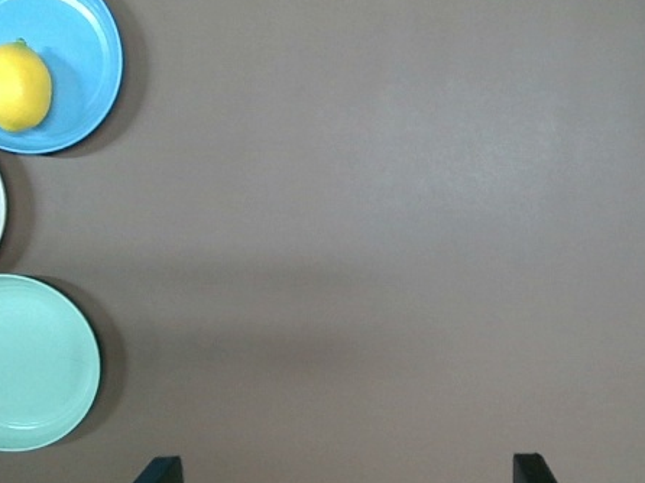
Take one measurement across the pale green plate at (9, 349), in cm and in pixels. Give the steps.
Physical size ~ 19.7 cm
Edge pixels: (10, 275), (10, 450)
Apparent size = 450 - 275 = 175 px
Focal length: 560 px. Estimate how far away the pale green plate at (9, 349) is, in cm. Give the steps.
Depth = focal length * physical size / apparent size = 560 * 19.7 / 175 = 63.0 cm
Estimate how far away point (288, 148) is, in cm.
61.1
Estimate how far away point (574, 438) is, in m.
0.651
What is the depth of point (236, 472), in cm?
64.7
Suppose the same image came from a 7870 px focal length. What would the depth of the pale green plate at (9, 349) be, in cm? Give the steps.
Depth = focal length * physical size / apparent size = 7870 * 19.7 / 175 = 885.9 cm
